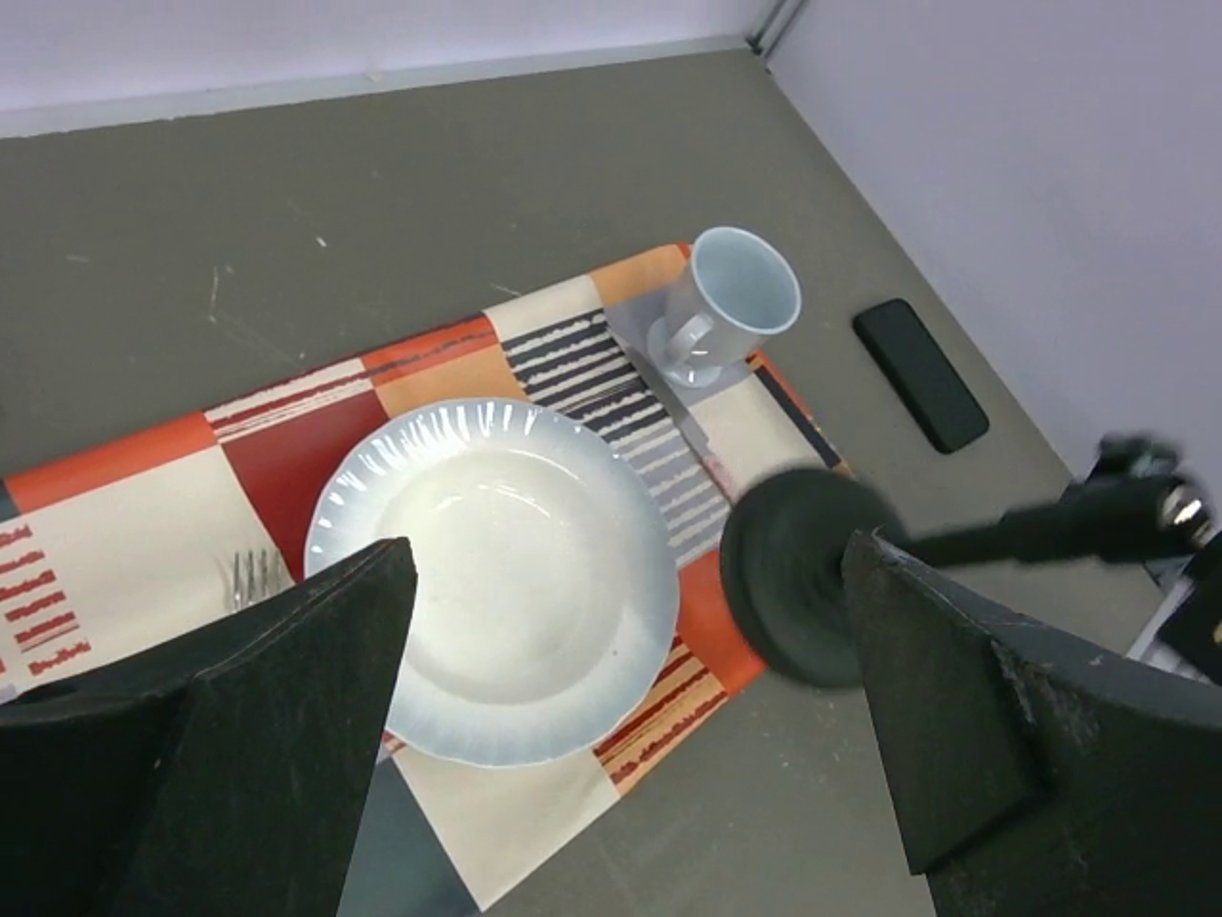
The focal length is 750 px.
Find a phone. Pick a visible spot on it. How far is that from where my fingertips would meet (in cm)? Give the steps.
Where the fingertips would meet: at (625, 555), depth: about 14.9 cm
Phone: at (921, 373), depth: about 67.6 cm
Ahead = object depth - fingertip depth = 67.6 - 14.9 = 52.7 cm
Right of the fingertips: about 27.2 cm
Down from the fingertips: about -9.7 cm
Straight-line distance = sqrt(ahead^2 + right^2 + down^2) = sqrt(52.7^2 + 27.2^2 + (-9.7)^2) = 60.1 cm
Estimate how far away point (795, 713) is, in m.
0.491
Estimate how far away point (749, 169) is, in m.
0.720
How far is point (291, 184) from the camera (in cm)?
50.4
